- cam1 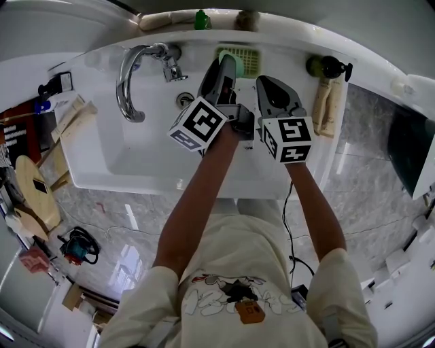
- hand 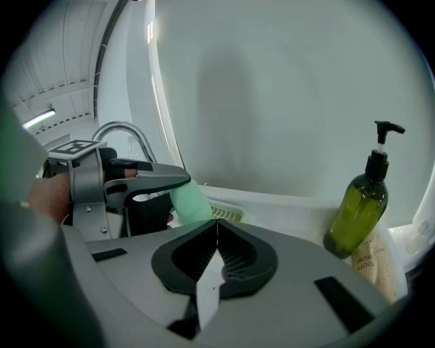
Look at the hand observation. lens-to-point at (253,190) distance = 43.9 cm
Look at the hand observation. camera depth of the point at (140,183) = 8.9 cm
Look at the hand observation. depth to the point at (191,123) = 45.6 cm
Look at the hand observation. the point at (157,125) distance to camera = 48.5 cm
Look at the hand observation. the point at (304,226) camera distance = 13.5 cm
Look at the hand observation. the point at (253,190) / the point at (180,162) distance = 45.1 cm
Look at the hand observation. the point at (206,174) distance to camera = 55.5 cm
